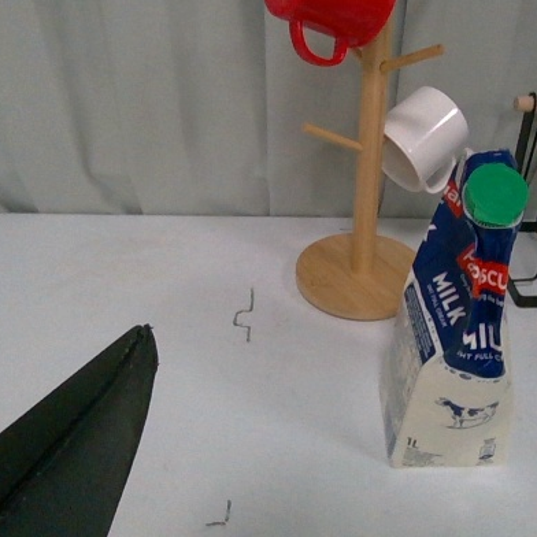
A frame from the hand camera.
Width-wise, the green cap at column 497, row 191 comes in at 3.0 cm.
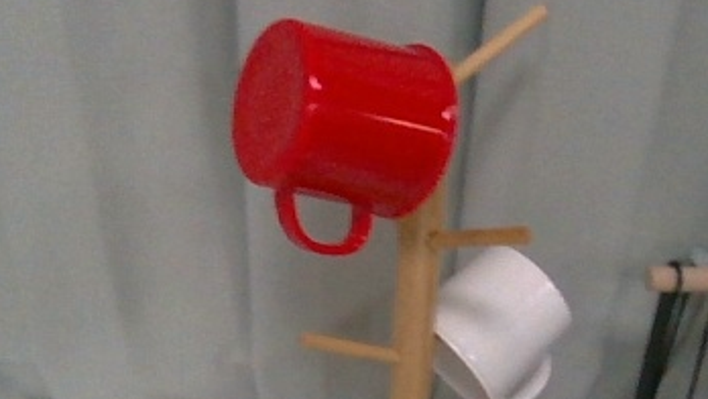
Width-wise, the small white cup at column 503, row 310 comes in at 8.5 cm.
